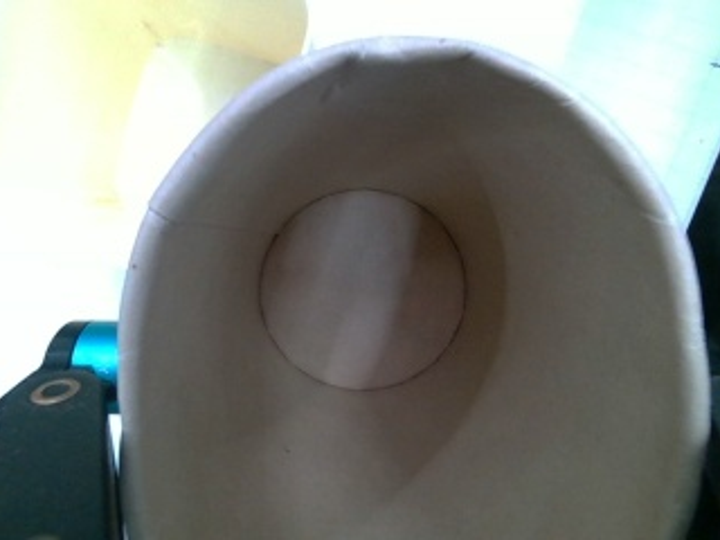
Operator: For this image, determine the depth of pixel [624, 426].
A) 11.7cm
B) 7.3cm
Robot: B
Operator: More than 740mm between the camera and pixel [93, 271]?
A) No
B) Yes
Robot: A
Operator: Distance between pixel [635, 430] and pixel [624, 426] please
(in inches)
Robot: 0.1in
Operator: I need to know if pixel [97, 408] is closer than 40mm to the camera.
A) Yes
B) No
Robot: B
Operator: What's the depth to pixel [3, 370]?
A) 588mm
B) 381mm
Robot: B
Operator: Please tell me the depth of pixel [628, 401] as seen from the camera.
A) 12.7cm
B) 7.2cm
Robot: B
